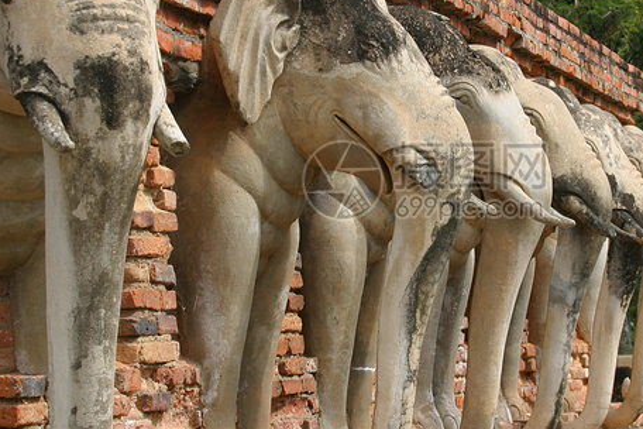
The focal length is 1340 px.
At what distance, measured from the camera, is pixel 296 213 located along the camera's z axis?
4909 millimetres

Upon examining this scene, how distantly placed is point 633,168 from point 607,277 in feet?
2.18

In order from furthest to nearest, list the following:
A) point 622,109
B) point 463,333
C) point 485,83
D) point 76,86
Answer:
1. point 622,109
2. point 463,333
3. point 485,83
4. point 76,86

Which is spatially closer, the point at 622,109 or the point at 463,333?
the point at 463,333

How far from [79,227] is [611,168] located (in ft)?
14.3

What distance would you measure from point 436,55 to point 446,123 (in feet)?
2.82

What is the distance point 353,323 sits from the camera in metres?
5.57

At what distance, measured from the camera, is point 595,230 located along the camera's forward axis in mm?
6398

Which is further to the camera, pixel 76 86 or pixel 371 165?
pixel 371 165

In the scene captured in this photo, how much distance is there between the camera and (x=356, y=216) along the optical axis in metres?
5.56

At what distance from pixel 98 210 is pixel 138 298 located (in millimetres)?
1135

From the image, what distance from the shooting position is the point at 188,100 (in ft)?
15.8

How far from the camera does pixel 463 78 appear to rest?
5.44 metres

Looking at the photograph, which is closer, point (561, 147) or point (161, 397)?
point (161, 397)

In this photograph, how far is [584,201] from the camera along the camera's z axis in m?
6.25

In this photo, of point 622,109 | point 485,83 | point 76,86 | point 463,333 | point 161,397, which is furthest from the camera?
point 622,109

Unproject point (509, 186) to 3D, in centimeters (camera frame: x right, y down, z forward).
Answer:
(76, -11, 537)

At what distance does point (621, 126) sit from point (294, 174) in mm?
3733

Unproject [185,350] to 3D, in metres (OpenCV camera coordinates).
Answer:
(-0.47, 0.48, 4.76)

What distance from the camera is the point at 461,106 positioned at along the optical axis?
5490 millimetres

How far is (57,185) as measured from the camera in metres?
3.35

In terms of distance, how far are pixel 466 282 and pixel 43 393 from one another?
3.37 meters

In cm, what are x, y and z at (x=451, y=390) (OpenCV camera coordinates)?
(66, 89, 679)
